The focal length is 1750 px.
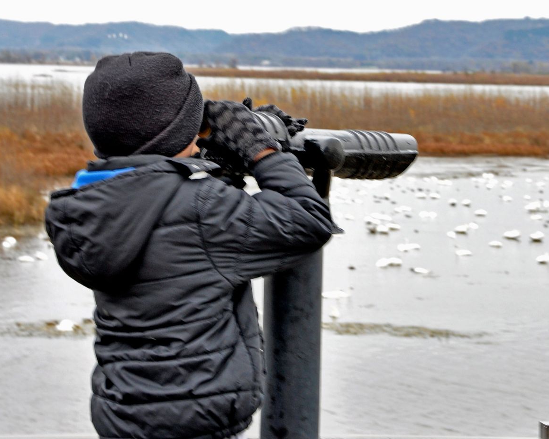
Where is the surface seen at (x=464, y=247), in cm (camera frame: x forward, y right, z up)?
(1864, 203, -30)

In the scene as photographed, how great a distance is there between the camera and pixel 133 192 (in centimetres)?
355

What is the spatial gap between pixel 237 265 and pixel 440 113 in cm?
5020

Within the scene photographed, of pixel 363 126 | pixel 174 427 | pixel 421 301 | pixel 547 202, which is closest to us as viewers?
pixel 174 427

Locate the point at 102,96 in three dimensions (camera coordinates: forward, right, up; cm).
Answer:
(363, -36, 25)

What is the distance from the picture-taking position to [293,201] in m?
3.70

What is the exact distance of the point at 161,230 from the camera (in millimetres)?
3606

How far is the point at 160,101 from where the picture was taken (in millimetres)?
3639

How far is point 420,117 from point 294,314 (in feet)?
152

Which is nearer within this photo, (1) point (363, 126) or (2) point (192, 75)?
(2) point (192, 75)

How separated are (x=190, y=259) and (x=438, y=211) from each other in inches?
800

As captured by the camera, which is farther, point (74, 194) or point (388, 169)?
point (388, 169)

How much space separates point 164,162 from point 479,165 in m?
35.7

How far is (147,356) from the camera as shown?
11.8 feet

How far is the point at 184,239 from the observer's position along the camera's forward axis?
11.8 feet

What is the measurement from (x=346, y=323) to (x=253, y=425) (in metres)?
4.15

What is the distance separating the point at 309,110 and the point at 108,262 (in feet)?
137

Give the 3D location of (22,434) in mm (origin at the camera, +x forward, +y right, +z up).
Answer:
(8298, -1196, -1018)

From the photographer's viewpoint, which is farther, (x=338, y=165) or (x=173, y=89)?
(x=338, y=165)

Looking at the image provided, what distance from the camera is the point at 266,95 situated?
4687 centimetres

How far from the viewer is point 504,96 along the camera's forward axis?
65.6 m

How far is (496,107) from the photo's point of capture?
55.1m

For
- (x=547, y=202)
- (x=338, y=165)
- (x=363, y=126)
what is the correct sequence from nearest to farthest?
1. (x=338, y=165)
2. (x=547, y=202)
3. (x=363, y=126)
